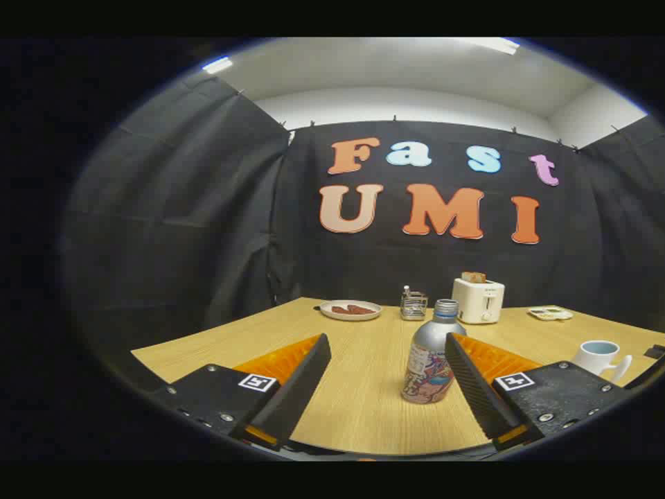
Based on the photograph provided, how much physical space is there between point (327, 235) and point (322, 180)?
0.281 meters

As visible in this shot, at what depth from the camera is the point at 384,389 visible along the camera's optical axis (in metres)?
0.259

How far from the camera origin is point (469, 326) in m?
0.490

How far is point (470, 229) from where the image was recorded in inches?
28.26

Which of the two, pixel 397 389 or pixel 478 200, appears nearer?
pixel 397 389

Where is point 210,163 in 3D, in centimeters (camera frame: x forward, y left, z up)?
(69.4, 46.7, 35.9)

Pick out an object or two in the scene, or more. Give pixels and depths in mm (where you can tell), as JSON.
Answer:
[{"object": "silver bottle", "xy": [429, 360], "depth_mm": 197}, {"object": "wooden table", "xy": [362, 402], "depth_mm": 228}, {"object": "small wire rack", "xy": [413, 305]}, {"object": "white toaster", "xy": [479, 300], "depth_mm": 498}, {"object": "white cup", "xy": [600, 357]}, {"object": "plate", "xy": [350, 310]}]

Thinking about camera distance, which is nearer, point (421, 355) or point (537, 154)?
point (421, 355)

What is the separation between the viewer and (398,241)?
812 millimetres

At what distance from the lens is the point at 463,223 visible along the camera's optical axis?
729 mm

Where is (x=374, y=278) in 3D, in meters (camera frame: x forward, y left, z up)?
(0.833, -0.155, -0.124)

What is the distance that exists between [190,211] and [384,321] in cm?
74.9

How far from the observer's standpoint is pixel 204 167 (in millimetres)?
670

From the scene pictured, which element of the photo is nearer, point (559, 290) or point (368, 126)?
point (559, 290)

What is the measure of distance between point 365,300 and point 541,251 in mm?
745

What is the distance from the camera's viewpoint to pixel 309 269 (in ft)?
3.059

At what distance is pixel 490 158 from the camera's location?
70.1 centimetres

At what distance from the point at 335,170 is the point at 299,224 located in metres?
0.309
